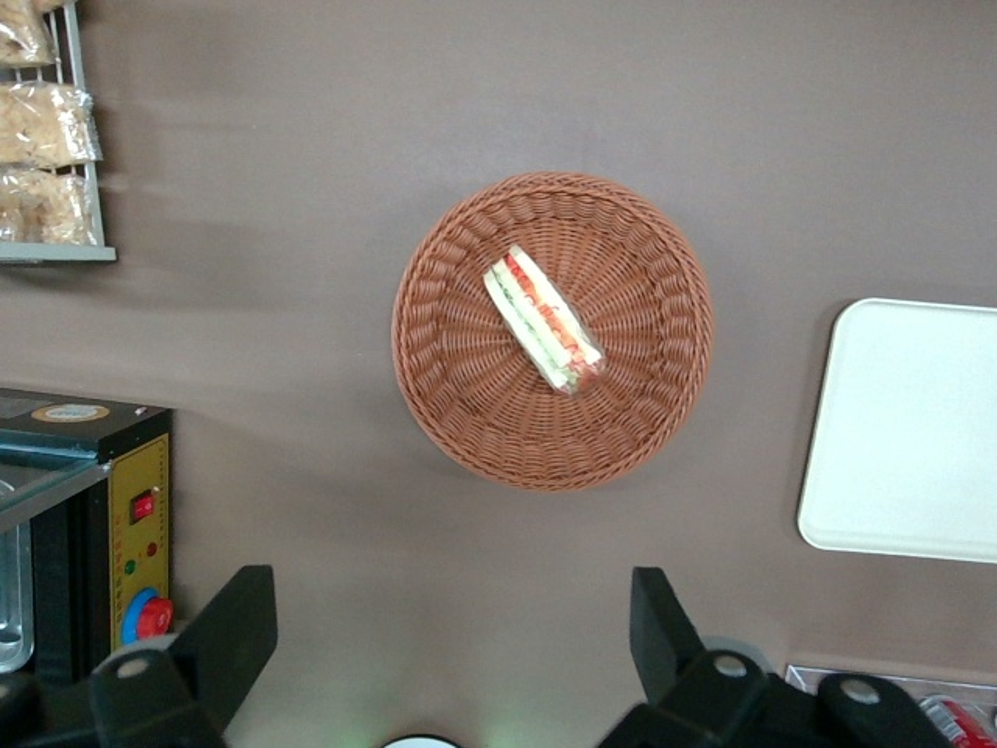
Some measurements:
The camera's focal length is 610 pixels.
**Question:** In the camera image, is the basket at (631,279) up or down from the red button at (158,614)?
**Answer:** Up.

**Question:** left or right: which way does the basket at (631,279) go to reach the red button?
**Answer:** Left.

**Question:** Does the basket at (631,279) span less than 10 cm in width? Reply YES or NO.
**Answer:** NO.

